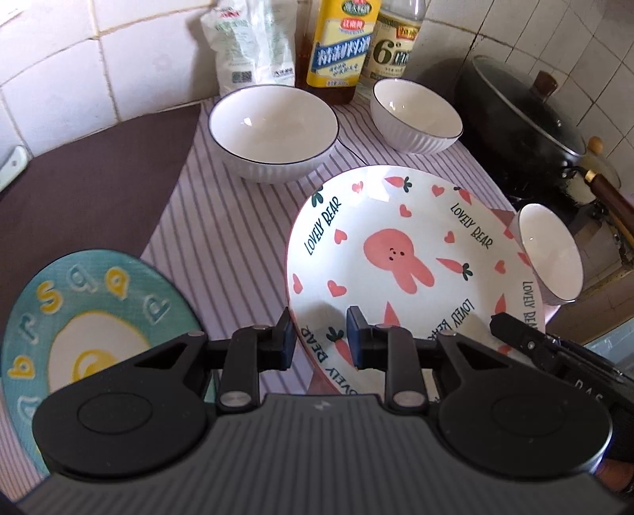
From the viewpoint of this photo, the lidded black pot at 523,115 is 0.302 m away.
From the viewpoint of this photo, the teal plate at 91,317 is 0.171 m away.
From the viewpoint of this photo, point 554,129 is 0.302 m away.
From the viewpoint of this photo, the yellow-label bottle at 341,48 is 0.294 m away.
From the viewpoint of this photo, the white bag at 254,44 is 0.276 m away.
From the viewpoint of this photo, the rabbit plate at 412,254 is 0.199 m away.
